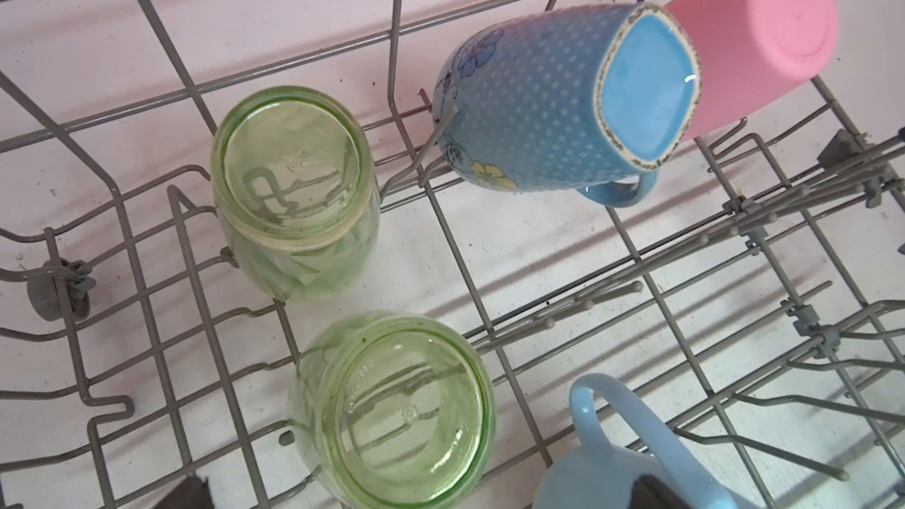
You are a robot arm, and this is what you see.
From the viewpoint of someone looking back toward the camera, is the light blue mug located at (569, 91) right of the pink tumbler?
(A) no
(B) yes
(B) yes
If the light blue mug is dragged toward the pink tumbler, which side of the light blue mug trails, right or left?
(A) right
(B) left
(B) left
